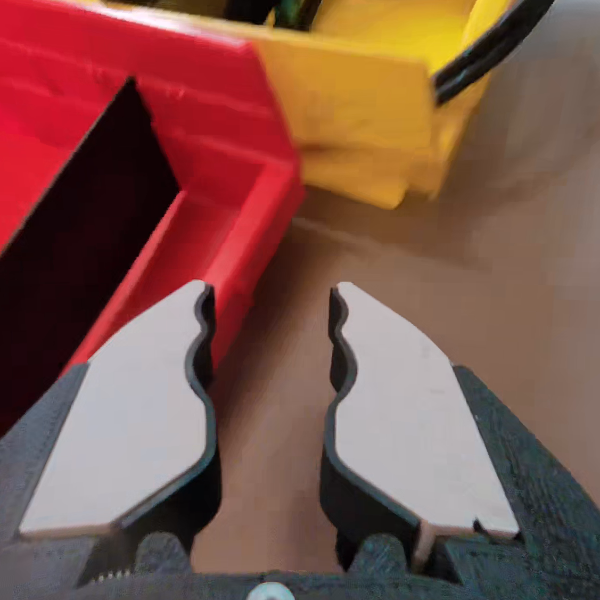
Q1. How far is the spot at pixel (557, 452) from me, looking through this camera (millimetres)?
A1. 192 mm

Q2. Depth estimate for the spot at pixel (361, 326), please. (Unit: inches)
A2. 4.2 in

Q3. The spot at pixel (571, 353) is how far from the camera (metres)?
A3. 0.208 m

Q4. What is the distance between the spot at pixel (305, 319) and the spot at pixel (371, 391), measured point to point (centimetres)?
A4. 14.1 cm

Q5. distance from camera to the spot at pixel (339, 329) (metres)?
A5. 0.105 m

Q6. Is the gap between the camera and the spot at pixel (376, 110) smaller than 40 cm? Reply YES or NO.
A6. YES

